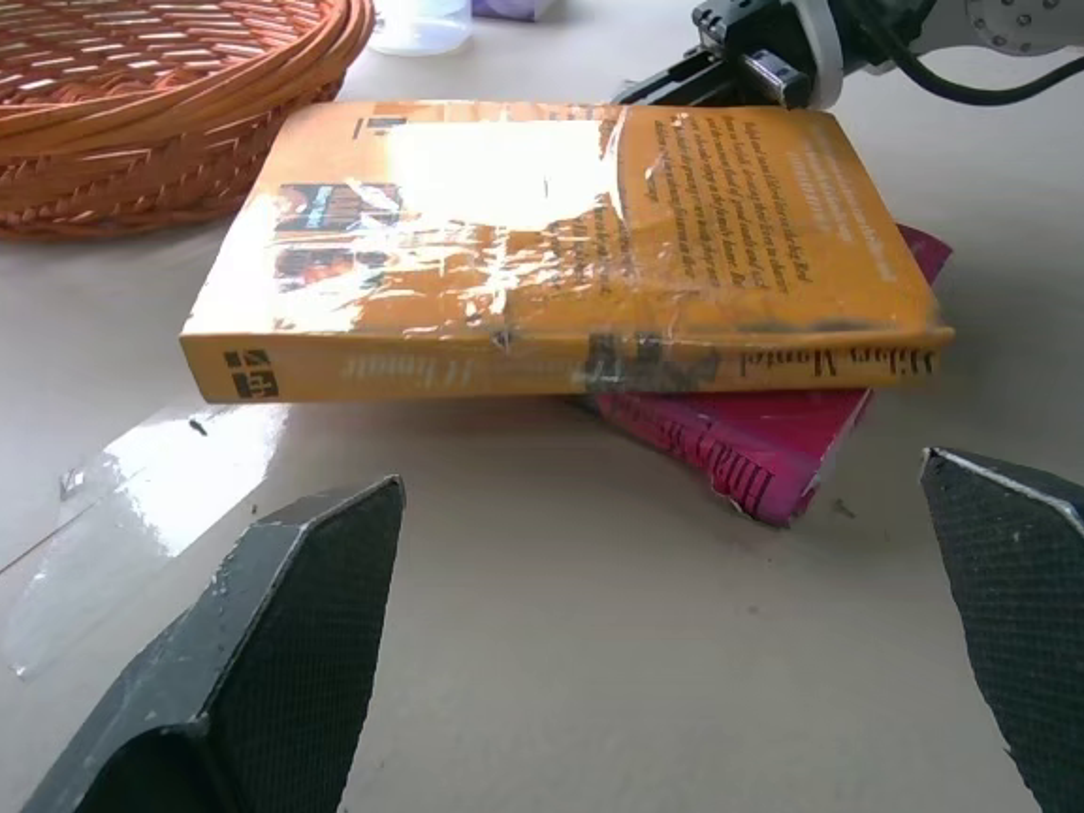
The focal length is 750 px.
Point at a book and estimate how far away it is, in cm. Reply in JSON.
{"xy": [420, 249], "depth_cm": 22.3}
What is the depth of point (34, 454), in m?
0.236
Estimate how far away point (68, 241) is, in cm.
32.2
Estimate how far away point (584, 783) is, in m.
0.164
